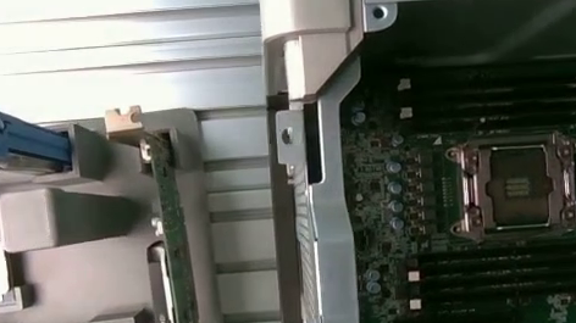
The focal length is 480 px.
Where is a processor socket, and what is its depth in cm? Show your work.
Pixel: (516, 178)
Edges: (462, 191), (575, 182)
Size in pixels = sqrt((575 - 462)**2 + (191 - 182)**2) = 113 px
Physical size ~ 8.5 cm
Distance = focal length * physical size / size in pixels = 480 * 8.5 / 113 = 36.1 cm
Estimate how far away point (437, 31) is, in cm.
28.5
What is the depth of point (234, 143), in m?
0.372
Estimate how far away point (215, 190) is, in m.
0.372
